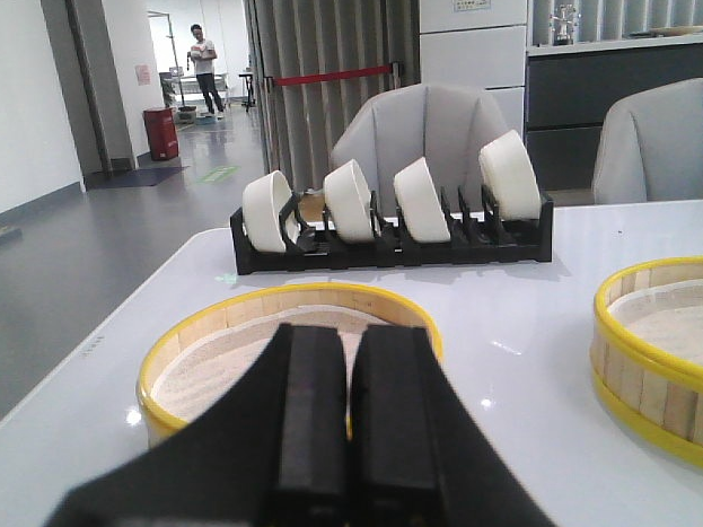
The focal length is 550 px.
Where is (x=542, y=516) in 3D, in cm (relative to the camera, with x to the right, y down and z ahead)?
(2.3, 3.0, 6.8)

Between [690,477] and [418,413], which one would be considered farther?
[690,477]

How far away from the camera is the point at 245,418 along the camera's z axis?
0.082 metres

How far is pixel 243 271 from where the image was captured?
728mm

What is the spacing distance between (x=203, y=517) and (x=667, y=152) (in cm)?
114.9

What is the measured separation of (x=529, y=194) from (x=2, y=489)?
58.6cm

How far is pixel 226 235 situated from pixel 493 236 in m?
0.433

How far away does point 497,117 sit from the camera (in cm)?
144.9

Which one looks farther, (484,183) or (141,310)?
(484,183)

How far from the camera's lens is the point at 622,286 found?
482 millimetres

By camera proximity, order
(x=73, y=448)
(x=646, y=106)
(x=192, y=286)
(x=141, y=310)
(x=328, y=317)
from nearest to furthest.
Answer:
(x=73, y=448) → (x=328, y=317) → (x=141, y=310) → (x=192, y=286) → (x=646, y=106)

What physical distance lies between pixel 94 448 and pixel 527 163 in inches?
20.91

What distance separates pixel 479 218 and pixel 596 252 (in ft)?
0.587

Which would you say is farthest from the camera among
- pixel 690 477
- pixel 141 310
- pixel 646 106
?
pixel 646 106

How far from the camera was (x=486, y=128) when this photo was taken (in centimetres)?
144.9

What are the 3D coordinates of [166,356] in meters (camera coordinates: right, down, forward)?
(-0.145, 0.072, 0.439)

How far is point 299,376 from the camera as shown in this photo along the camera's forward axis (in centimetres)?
9.5

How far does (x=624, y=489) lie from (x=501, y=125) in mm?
1219

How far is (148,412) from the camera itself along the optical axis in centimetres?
35.3

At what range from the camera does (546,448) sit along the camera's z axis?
383 millimetres

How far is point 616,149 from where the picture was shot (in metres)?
0.994

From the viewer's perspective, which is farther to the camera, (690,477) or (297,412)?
(690,477)

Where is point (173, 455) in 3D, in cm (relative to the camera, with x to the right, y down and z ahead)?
(-2.3, 2.5, 7.2)
